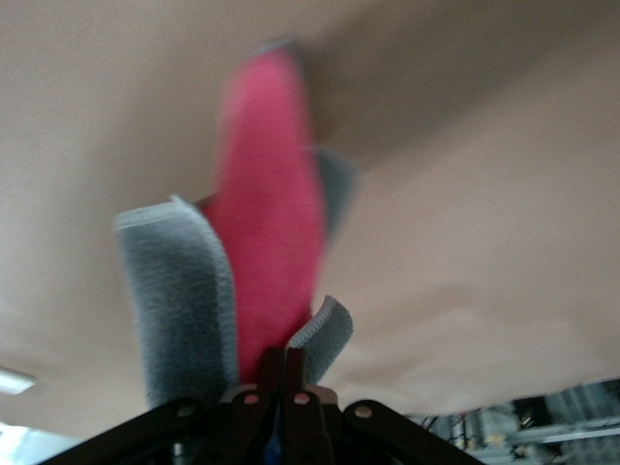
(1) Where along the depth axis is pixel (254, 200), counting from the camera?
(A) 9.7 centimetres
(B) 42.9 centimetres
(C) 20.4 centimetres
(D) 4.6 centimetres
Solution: C
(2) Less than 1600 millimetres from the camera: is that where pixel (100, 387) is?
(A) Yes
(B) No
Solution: A
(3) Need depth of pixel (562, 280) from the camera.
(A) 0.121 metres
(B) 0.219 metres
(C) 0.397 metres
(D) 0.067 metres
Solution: C
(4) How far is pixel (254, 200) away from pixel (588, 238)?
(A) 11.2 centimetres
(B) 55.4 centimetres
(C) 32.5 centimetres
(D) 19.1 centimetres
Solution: C
